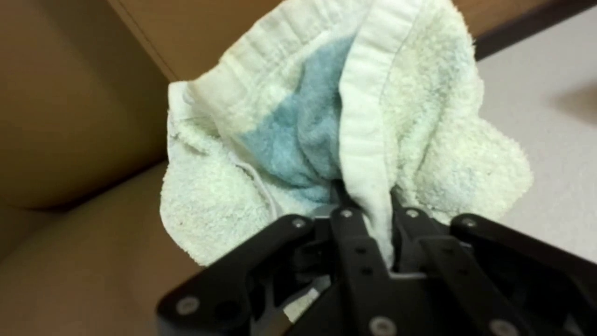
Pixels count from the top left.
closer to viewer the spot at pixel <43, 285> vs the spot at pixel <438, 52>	the spot at pixel <438, 52>
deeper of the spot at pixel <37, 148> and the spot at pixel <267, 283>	the spot at pixel <37, 148>
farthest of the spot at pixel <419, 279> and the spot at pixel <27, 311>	the spot at pixel <27, 311>
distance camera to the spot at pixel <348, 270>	9 centimeters
